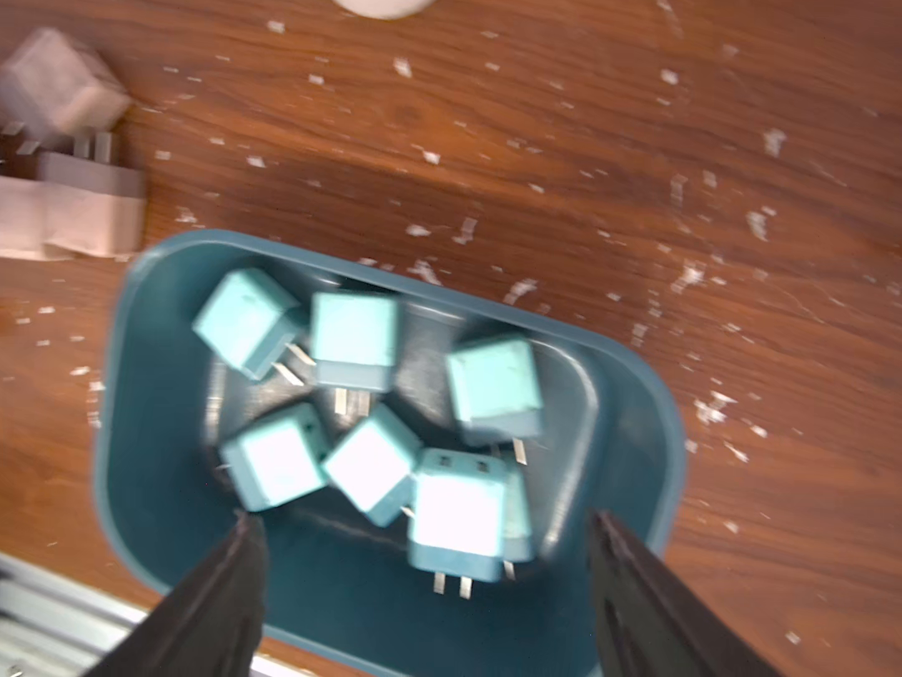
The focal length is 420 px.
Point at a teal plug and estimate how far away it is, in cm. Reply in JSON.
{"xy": [275, 454], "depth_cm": 21.9}
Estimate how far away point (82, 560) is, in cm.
28.4
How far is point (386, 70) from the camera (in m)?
0.216
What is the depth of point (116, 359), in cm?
18.5
